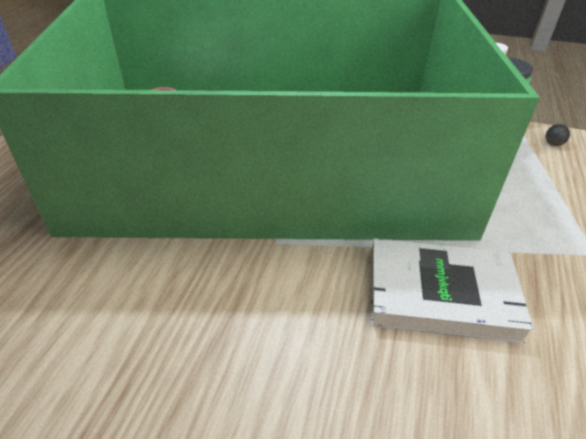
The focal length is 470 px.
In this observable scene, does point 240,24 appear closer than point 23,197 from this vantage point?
No

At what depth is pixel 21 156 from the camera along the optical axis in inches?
21.89

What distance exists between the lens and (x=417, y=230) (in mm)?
644

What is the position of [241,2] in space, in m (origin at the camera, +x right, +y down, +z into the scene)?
(-0.090, -0.378, 0.812)

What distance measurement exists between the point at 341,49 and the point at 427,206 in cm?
40.3

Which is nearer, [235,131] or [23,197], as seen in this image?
[235,131]

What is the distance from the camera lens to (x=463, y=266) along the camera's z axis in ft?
1.923

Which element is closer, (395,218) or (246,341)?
(246,341)

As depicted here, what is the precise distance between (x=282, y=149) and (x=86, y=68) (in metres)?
0.401

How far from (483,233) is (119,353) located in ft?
1.612

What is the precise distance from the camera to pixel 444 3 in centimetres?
79.5

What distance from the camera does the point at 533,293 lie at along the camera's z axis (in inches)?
23.33

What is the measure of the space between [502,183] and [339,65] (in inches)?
16.85

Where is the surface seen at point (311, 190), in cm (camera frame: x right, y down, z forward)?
(2.4, -3.7, 59.5)

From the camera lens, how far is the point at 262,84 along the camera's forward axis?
3.006 ft

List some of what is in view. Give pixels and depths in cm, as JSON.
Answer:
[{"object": "ball", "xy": [557, 135], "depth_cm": 81.2}, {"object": "book", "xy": [447, 291], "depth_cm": 55.7}]

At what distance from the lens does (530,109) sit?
51.9 cm

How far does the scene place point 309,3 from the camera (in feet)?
2.672
